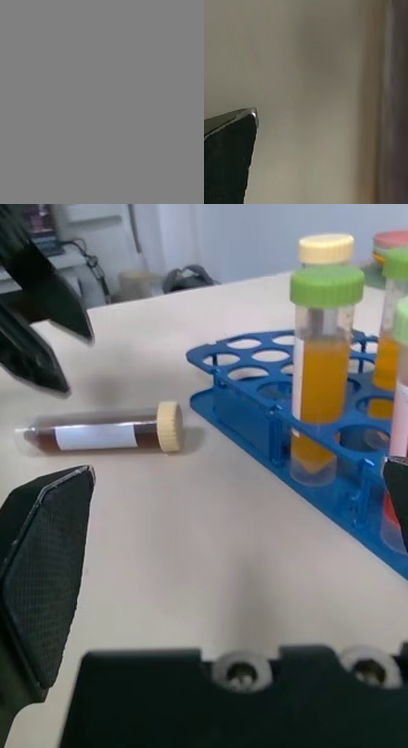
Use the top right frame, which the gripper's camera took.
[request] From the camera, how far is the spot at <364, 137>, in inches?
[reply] 6.8
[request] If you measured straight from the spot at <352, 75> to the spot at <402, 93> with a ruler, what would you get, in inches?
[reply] 1.2
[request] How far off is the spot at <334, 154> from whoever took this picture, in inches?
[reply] 6.8
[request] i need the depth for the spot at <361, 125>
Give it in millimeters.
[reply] 172
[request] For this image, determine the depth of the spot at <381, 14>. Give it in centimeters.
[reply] 17.0
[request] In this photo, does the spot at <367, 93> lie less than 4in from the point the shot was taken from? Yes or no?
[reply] no
